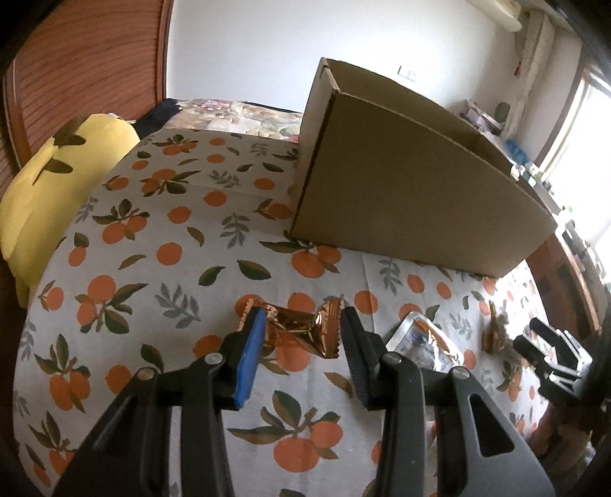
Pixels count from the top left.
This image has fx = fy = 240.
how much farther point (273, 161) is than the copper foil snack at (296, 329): 13 centimeters
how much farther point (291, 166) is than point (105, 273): 13 centimeters
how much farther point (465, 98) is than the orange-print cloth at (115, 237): 122 centimeters
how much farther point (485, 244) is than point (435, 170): 6 centimeters
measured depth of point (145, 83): 56 centimeters
